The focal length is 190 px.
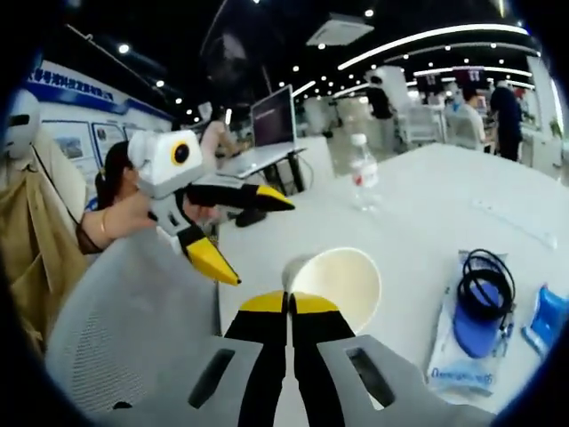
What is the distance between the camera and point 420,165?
0.575 meters

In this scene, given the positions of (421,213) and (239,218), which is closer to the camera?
(421,213)

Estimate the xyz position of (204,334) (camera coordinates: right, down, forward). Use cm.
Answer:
(-12.8, 19.1, 22.0)

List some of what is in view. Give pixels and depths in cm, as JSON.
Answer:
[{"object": "tabletop", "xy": [253, 258], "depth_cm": 37.9}]

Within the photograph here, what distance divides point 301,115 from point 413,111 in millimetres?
3280

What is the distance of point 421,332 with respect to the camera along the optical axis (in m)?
0.142

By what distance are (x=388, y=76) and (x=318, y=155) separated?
376.1cm

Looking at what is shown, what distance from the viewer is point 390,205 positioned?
1.325 ft

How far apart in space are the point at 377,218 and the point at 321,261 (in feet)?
1.004

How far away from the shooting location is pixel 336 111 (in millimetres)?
4468

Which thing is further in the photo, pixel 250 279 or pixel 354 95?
pixel 354 95

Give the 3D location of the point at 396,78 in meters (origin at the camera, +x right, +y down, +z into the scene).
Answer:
(2.672, -3.248, 3.268)

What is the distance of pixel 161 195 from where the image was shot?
0.167 metres

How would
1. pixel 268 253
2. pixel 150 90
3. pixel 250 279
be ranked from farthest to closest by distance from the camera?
1. pixel 150 90
2. pixel 268 253
3. pixel 250 279

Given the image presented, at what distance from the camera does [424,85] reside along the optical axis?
2.083m

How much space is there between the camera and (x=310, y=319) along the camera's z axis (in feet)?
0.252

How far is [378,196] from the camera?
0.468 meters

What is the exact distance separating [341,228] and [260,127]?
0.628 meters
